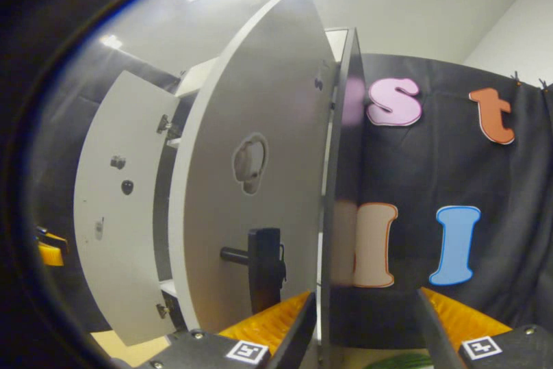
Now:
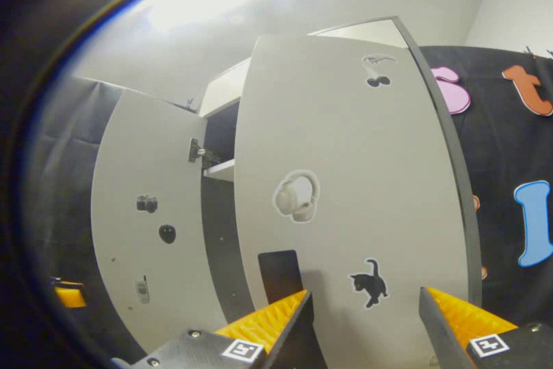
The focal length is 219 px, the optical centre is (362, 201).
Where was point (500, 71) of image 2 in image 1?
[468, 91]
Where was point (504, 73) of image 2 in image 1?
[471, 94]
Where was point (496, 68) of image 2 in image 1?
[465, 87]
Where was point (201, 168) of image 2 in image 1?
[165, 139]
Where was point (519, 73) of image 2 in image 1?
[489, 96]
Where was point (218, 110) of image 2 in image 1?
[189, 93]
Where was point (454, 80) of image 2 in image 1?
[413, 93]
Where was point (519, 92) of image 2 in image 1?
[479, 116]
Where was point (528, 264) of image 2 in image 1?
[440, 283]
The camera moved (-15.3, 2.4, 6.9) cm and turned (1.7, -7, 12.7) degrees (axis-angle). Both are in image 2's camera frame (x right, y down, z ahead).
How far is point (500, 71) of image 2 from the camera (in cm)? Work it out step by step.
Match in image 1: (468, 91)
Lens distortion: too large to triangulate
Depth by eye ~ 57.7 cm
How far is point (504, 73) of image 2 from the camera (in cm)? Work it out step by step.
Match in image 1: (471, 94)
Lens distortion: too large to triangulate
Depth by eye ~ 57.4 cm
